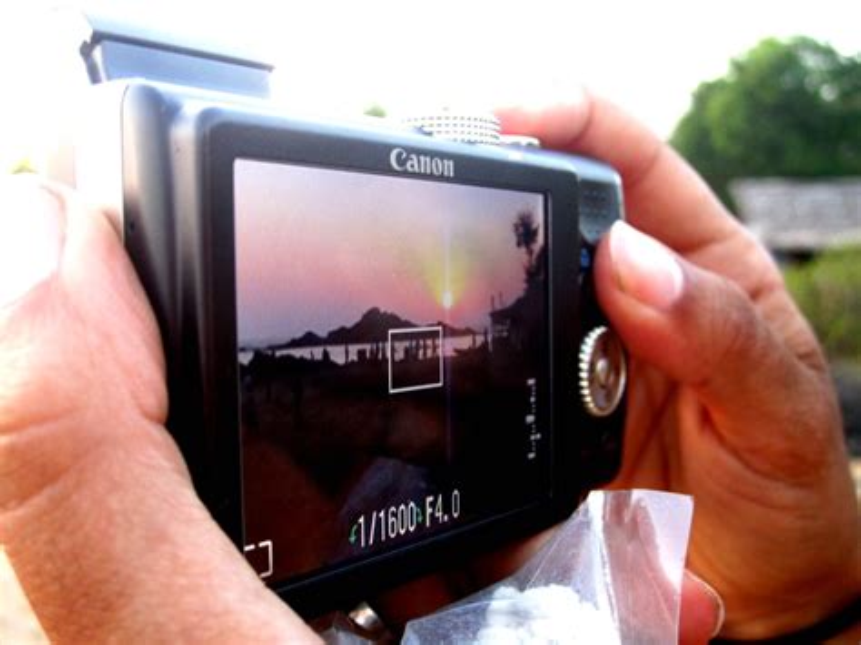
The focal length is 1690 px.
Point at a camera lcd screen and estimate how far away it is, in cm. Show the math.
Location: (384, 360)
Edges: (366, 556), (398, 178)
Span in the image = √((398 - 366)² + (556 - 178)²) = 379 px
Physical span ≈ 4.7 cm
Distance from the camera = focal length · physical span / span in the image = 1690 · 4.7 / 379 = 21.0 cm
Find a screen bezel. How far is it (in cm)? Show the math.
Location: (224, 346)
Edges: (311, 124), (445, 556)
Span in the image = √((445 - 311)² + (556 - 124)²) = 452 px
Physical span ≈ 5.4 cm
Distance from the camera = focal length · physical span / span in the image = 1690 · 5.4 / 452 = 20.2 cm
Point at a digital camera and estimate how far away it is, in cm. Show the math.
Location: (358, 315)
Edges: (86, 42), (554, 522)
Span in the image = √((554 - 86)² + (522 - 42)²) = 670 px
Physical span ≈ 8.1 cm
Distance from the camera = focal length · physical span / span in the image = 1690 · 8.1 / 670 = 20.4 cm
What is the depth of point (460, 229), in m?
0.222
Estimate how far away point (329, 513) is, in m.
0.202
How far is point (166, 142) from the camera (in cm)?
18.5
